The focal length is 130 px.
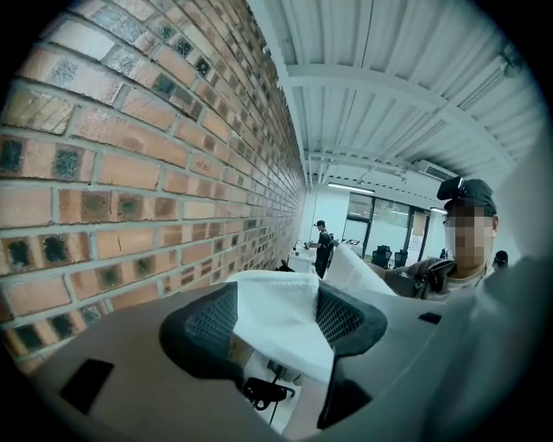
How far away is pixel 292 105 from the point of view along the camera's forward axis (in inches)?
36.88

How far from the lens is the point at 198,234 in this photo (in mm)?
331

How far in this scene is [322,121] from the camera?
1.463 meters

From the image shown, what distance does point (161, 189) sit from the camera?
210 mm

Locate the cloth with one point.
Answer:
(278, 312)

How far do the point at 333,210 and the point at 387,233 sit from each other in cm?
215.0

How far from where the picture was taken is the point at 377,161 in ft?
6.320

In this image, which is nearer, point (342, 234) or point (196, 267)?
point (196, 267)

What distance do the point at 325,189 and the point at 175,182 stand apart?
405.1cm

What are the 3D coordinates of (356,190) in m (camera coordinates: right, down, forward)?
(2.174, -0.795, 3.146)

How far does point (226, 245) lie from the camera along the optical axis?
47.7 centimetres

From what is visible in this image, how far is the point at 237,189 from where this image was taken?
479 millimetres

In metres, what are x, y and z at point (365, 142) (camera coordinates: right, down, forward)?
(1.426, -1.231, 1.665)

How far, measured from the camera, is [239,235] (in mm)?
558

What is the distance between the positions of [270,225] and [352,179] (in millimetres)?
3679

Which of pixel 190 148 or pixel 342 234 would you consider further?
pixel 342 234

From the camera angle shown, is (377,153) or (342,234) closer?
(377,153)

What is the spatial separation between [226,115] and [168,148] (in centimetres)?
22.5
